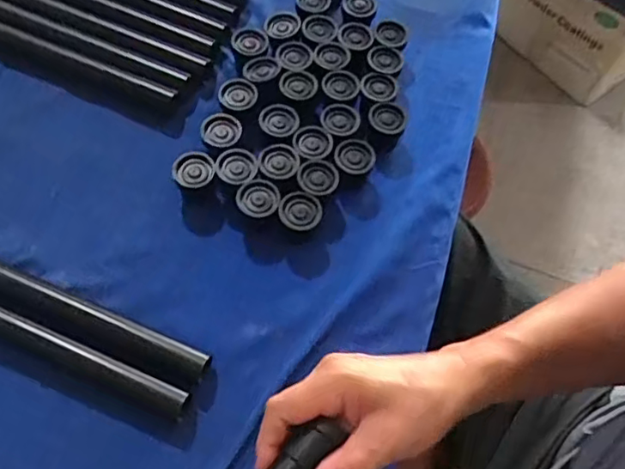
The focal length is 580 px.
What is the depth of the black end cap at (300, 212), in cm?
47.9
